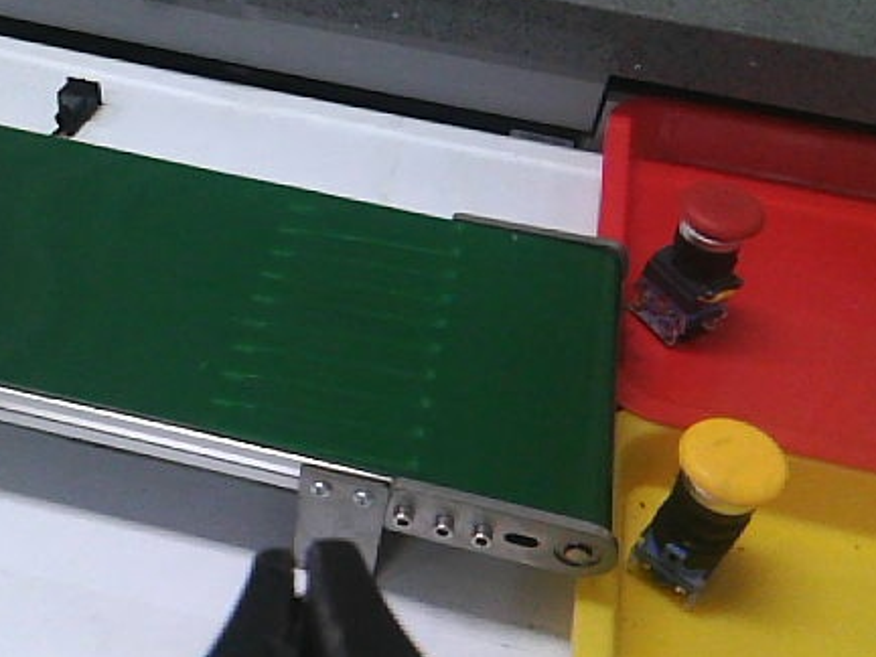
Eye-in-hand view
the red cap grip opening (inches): 1.4
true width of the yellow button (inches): 1.3
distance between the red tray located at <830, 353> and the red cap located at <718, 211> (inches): 4.4
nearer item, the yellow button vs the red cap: yellow button
